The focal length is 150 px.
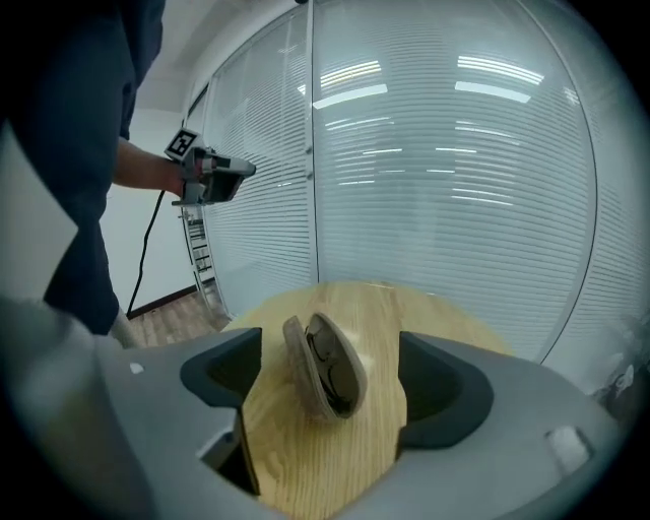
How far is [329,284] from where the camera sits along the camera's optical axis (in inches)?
18.69

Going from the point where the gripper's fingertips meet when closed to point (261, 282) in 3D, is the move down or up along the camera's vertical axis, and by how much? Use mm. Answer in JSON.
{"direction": "down", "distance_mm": 101}

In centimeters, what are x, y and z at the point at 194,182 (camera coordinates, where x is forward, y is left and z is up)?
(23.6, 26.9, 15.3)

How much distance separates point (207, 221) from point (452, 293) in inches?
62.61

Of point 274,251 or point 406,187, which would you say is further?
point 274,251

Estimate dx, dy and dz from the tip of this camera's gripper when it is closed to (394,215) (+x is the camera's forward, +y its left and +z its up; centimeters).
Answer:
(33.5, -21.6, 18.1)

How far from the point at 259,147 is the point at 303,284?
0.711 m

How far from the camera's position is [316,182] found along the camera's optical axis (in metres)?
0.539

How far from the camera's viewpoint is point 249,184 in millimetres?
719

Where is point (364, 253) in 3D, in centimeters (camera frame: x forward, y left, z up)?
(52.4, -13.0, 1.4)

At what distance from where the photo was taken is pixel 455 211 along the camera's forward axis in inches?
13.76

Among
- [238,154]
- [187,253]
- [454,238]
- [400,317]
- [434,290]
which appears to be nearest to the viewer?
[400,317]

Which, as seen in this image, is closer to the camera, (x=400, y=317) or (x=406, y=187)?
(x=400, y=317)

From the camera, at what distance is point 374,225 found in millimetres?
482

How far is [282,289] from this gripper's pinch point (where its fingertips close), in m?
0.729

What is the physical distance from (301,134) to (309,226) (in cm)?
38.0

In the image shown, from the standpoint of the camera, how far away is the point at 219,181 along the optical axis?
26.4 centimetres

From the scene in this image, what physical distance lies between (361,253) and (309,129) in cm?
51.0

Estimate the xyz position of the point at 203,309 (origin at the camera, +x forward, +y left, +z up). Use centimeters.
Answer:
(142.5, 140.4, -59.2)

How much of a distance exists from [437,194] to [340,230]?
12.99 inches

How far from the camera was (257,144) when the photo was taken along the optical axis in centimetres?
62.8

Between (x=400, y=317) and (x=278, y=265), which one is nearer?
(x=400, y=317)

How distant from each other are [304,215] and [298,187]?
0.390ft

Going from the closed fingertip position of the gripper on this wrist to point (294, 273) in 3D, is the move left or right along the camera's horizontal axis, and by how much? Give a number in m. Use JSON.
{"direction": "left", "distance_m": 0.149}

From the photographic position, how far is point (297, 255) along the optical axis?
26.58 inches

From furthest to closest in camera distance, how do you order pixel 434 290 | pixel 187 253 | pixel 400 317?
pixel 187 253
pixel 434 290
pixel 400 317

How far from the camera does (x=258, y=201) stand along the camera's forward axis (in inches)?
28.02
